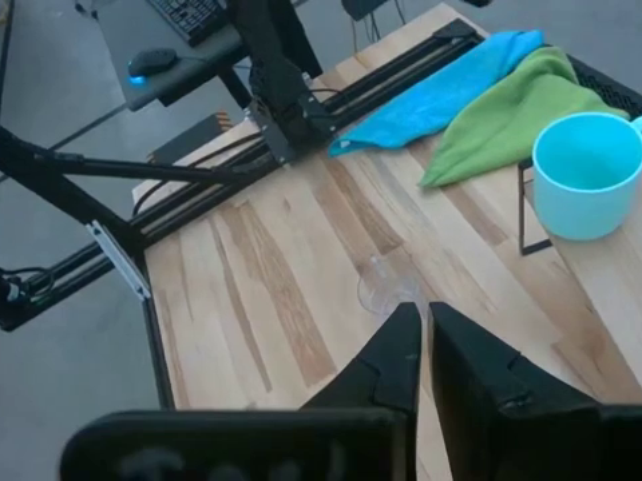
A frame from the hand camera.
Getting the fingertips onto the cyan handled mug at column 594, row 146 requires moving 183 mm right, 1 mm up and 303 mm forward.
